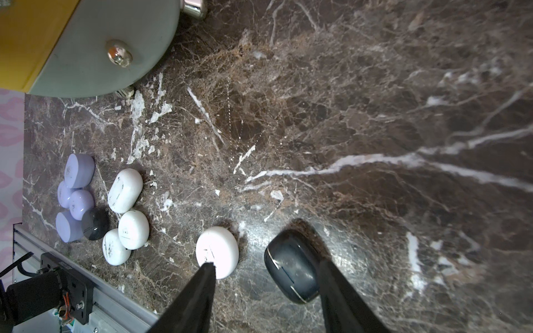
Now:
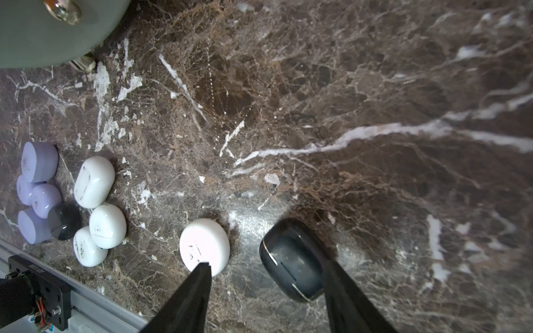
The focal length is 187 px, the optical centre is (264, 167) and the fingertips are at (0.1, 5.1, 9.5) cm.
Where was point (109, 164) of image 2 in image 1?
[139, 176]
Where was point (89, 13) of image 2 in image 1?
[137, 57]
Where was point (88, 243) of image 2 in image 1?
[115, 244]
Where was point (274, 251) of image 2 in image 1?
[276, 257]
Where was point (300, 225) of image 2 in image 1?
[299, 236]
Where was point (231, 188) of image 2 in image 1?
[242, 201]
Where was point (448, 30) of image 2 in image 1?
[419, 83]
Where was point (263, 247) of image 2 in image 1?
[267, 253]
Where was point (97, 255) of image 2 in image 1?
[122, 255]
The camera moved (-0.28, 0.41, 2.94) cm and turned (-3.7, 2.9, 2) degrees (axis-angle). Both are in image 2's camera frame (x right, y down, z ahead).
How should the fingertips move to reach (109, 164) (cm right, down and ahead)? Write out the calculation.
In image 1: (139, 176)
Lens distortion: small
With the camera's turn undone = (139, 176) rotated by (3.7, -2.9, -2) degrees = (125, 169)
Shift in x = 125 - 109 = 16 px
Pixels from centre = 125 - 264 = -139 px
Depth = (focal length * move right - pixels from centre * move ahead) / shift = (187 * (-0.28) - (-139) * 2.94) / 16 = (-52.36 - (-408.66)) / 16 = 356.3 / 16 = 22.3 cm
Right of the camera ~ -18.5 cm
Down from the camera ~ -0.2 cm
From the fingertips = (right, down, depth) - fingertips = (-18.5, -0.2, 22.3) - (0.1, 5.1, 9.5) = (-18.6, -5.3, 12.8) cm
Is that point where the fingertips would close? no
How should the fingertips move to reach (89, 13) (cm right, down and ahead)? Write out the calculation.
In image 1: (137, 57)
Lens distortion: small
With the camera's turn undone = (137, 57) rotated by (3.7, -2.9, -2) degrees = (113, 40)
Shift in y = 40 - 13 = 27 px
Pixels from centre = 40 - 167 = -127 px
Depth = (focal length * move down - pixels from centre * move ahead) / shift = (187 * 0.41 - (-127) * 2.94) / 27 = (76.67 - (-373.38)) / 27 = 450.05 / 27 = 16.7 cm
Right of the camera ~ -15.7 cm
Down from the camera ~ -12.9 cm
From the fingertips = (right, down, depth) - fingertips = (-15.7, -12.9, 16.7) - (0.1, 5.1, 9.5) = (-15.8, -18.0, 7.2) cm
Is that point where the fingertips would close? no
